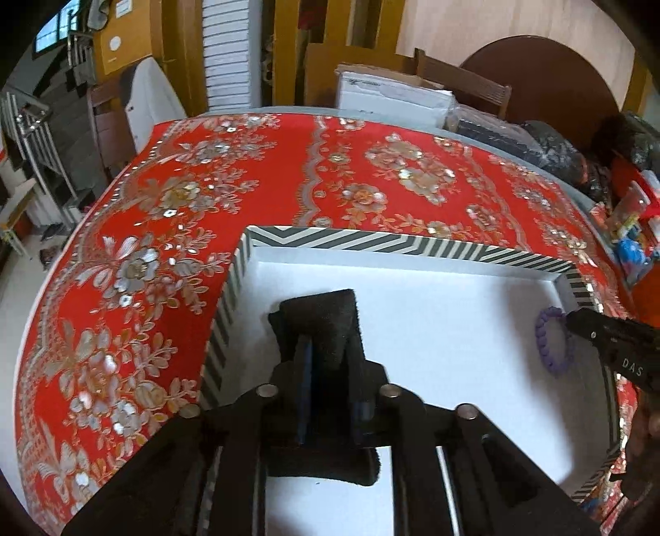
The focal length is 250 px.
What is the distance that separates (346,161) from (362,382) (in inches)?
10.85

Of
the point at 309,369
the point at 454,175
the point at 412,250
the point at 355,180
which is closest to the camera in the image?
the point at 309,369

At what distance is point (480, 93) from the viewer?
1.930ft

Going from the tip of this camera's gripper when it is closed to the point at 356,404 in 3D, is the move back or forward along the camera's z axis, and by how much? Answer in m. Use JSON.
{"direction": "back", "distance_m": 0.056}

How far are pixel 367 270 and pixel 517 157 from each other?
0.622 meters

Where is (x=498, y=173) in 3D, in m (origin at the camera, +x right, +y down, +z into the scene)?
(0.295, -0.183, 0.349)

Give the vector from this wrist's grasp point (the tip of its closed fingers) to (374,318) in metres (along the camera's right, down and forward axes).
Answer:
(0.030, -0.007, 0.037)

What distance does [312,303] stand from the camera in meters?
0.131

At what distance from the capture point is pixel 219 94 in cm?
73.7

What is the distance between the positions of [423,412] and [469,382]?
0.107 m

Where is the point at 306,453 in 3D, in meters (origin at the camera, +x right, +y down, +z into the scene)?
(-0.011, 0.078, 0.093)

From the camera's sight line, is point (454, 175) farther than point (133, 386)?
Yes

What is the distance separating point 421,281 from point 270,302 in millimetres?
113

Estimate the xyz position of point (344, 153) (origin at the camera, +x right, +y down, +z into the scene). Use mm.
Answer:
(18, -161, 303)

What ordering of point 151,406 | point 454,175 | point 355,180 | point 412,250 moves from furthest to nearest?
point 454,175 > point 355,180 > point 412,250 > point 151,406

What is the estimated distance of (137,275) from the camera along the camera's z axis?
172 millimetres

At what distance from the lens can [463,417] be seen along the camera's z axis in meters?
0.063

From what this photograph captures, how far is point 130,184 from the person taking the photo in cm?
24.7

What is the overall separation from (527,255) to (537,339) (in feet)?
0.250

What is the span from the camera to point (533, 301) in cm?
18.9

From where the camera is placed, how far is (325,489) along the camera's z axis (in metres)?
0.103

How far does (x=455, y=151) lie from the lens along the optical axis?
0.362 m

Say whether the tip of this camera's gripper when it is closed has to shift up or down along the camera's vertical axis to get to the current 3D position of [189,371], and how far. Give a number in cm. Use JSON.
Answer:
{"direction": "down", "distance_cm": 2.6}

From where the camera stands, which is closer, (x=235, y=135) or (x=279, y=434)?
(x=279, y=434)

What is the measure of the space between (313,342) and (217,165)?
10.46 inches

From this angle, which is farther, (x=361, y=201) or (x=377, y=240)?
(x=361, y=201)

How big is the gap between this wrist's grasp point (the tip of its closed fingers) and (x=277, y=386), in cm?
5.0
